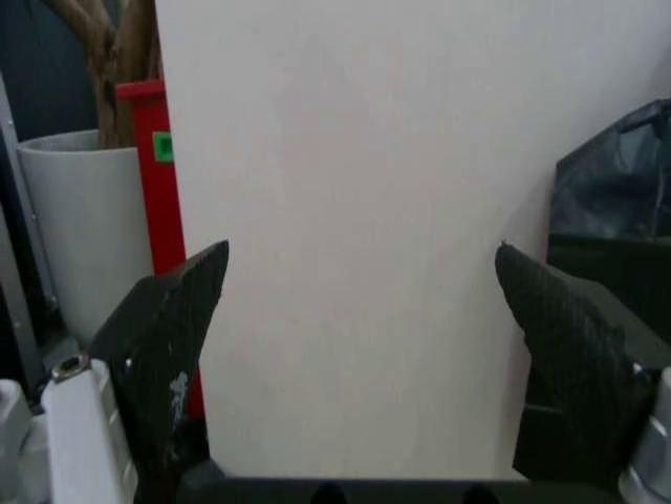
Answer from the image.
closer to camera: the spot at pixel (241, 273) or the spot at pixel (24, 192)?

spot at pixel (241, 273)

Estimate the distance between the camera and the spot at pixel (71, 42). [millimetres]

981

Can you tell if the spot at pixel (474, 237) is closer to the camera than the spot at pixel (251, 345)? Reply YES or NO.

YES

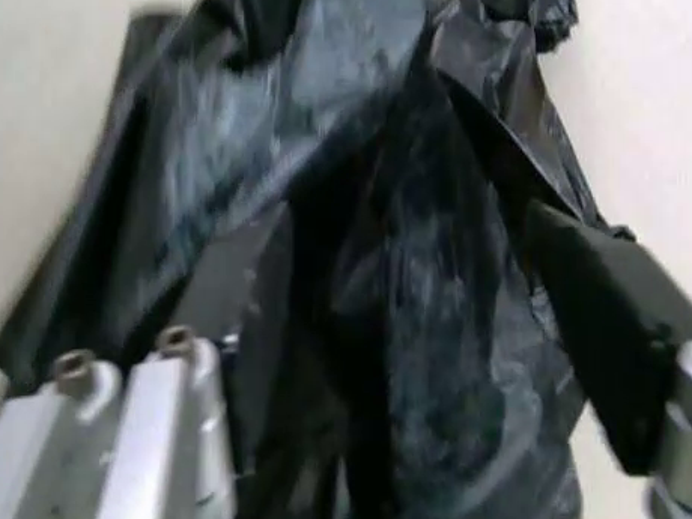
closer to camera: the spot at pixel (6, 88) or the spot at pixel (588, 30)?

spot at pixel (588, 30)

Estimate the distance between the camera and the spot at pixel (59, 125). [millimetres]

416

Can you tell if the spot at pixel (655, 197) is closer to the camera than the spot at pixel (62, 121)? Reply YES or NO.

YES

